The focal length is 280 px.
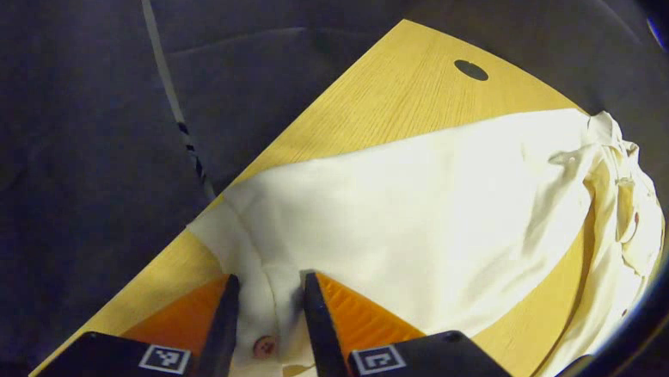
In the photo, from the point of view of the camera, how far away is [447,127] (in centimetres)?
25.5

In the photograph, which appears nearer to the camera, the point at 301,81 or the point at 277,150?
the point at 277,150

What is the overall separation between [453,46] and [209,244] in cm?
49.3

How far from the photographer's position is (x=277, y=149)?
0.206 meters

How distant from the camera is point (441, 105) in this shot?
0.905 feet

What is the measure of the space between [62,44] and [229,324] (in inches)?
17.29

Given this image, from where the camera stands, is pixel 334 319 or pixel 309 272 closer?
pixel 334 319

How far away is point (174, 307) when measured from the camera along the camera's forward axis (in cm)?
9.2

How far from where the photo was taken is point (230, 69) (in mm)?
453

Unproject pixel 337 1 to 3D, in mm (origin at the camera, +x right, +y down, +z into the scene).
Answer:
(29, -402, 415)

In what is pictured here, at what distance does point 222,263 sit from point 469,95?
1.114 ft

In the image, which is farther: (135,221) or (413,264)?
(135,221)

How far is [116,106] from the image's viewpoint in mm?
326

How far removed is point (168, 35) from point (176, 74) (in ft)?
0.287

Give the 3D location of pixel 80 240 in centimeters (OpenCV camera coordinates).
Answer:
(-51.8, 14.8, 38.4)

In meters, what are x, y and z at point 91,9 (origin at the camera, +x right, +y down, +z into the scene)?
(-0.324, -0.284, 0.185)

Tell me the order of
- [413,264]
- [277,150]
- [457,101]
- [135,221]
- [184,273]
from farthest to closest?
1. [135,221]
2. [457,101]
3. [277,150]
4. [413,264]
5. [184,273]

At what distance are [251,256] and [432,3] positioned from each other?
0.524m

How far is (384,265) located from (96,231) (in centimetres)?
58.6

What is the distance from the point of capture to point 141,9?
257 mm

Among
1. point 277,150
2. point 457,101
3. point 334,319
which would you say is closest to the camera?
point 334,319

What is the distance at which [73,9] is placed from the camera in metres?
0.158

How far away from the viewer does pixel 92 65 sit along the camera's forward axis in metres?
0.248
